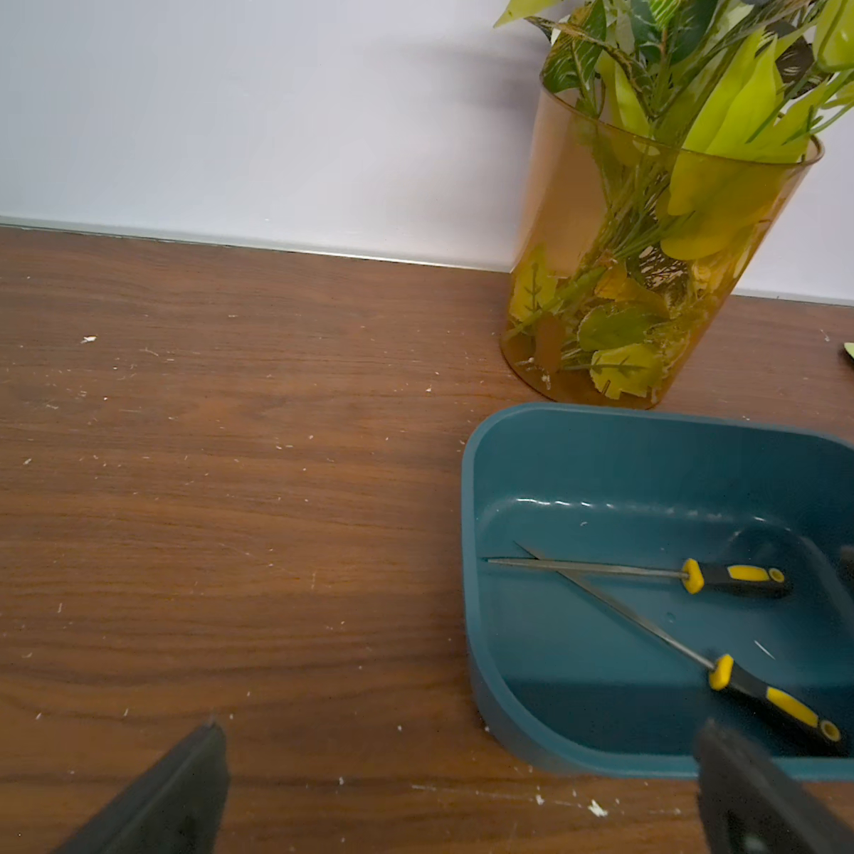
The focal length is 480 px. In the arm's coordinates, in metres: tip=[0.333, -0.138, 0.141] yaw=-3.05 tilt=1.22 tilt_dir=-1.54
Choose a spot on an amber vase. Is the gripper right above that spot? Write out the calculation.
Amber vase: pixel (646, 220)
Spot straight below the gripper: (400, 837)
Error right in the picture ≈ 0.111 m
Error up in the picture ≈ 0.253 m
Picture right, in the arm's axes = (cos(yaw), sin(yaw)) = (cos(-3.05), sin(-3.05)) = (-0.996, -0.091)
Picture up, in the arm's axes = (-sin(yaw), cos(yaw)) = (0.091, -0.996)
Move = error right × picture right + error up × picture up = 0.111 × (-0.996, -0.091) + 0.253 × (0.091, -0.996) = (-0.088, -0.262) m
New position = tip + move = (0.333, -0.138) + (-0.088, -0.262) = (0.245, -0.400) m
Length of the move = √((-0.088)² + (-0.262)²) = 0.276 m
Lined up (within 0.02 m)? 0.276 ≥ 0.02, so no
